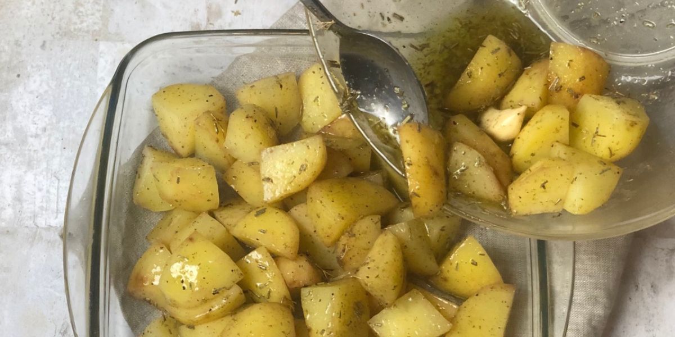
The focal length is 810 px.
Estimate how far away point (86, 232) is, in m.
0.448
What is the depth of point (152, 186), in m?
0.452
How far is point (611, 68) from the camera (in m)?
0.413
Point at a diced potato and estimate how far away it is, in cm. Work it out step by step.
Position in the image: (424, 167)
Edges: (417, 122), (431, 215)
Apparent size = √((431 - 417)² + (215 - 122)²) = 94 px
Actual size ≈ 4.3 cm
Depth = focal length · actual size / apparent size = 810 · 4.3 / 94 = 37.1 cm
